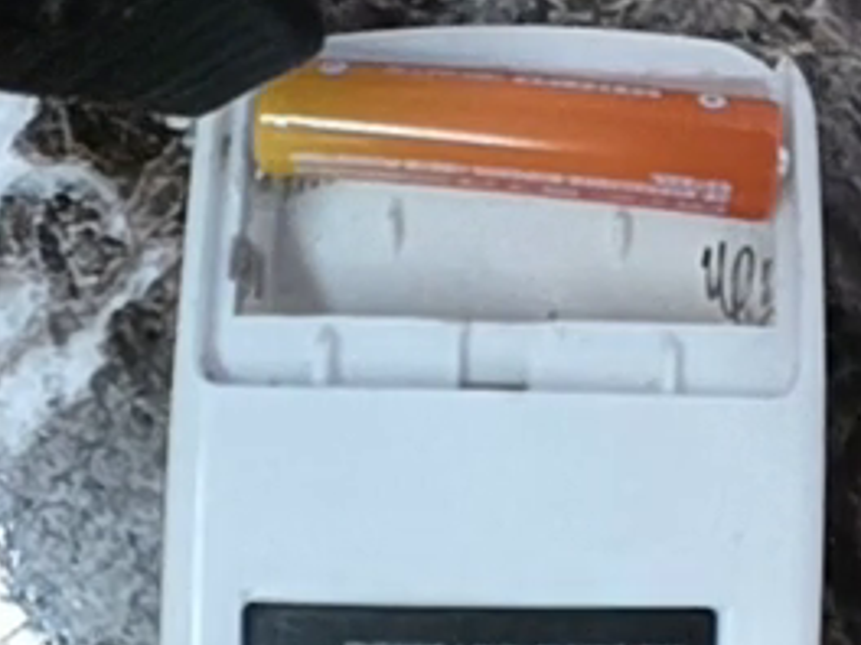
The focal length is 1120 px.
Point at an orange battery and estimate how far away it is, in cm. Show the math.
Pixel: (490, 131)
Endpoints: (256, 111), (782, 159)
Size in pixels = √((782 - 256)² + (159 - 111)²) = 528 px
Actual size ≈ 4.3 cm
Distance from the camera = focal length · actual size / size in pixels = 1120 · 4.3 / 528 = 9.1 cm
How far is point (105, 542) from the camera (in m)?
0.106
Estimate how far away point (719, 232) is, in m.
0.091
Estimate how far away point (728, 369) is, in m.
0.087
